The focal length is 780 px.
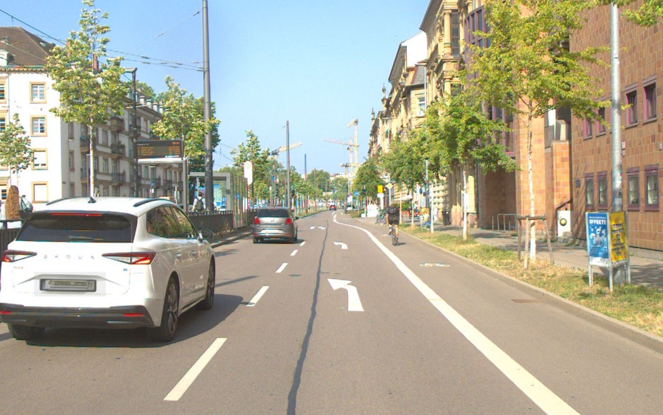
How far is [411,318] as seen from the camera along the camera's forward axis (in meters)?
11.1

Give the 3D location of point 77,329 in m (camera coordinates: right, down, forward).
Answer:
(-2.45, 1.13, 7.51)

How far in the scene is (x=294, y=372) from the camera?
7.41 m

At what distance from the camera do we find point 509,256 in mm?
21292

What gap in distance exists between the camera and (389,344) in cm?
896

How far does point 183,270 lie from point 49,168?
73499 millimetres

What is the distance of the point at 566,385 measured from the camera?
22.7ft

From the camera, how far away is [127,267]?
24.9 ft

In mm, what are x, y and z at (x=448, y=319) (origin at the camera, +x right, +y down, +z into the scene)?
(1637, 1492, 10954)

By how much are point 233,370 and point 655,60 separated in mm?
14639

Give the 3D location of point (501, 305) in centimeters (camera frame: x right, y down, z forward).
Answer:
(272, 149, 1248)

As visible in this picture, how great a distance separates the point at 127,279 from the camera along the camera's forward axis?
299 inches

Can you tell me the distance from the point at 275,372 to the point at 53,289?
230 cm

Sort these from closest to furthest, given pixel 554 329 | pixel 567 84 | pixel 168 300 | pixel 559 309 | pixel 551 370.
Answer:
pixel 551 370
pixel 168 300
pixel 554 329
pixel 559 309
pixel 567 84

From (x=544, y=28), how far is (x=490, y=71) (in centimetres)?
160

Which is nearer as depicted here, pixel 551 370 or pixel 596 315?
pixel 551 370

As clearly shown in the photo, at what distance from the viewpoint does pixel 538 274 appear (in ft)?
53.4

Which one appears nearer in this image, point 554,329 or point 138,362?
point 138,362

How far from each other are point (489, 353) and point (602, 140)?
15.5 metres

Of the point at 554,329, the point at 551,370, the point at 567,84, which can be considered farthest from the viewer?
the point at 567,84

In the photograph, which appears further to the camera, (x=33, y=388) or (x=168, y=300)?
(x=168, y=300)

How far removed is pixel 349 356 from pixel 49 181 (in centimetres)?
7543

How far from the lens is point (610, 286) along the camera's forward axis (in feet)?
43.7
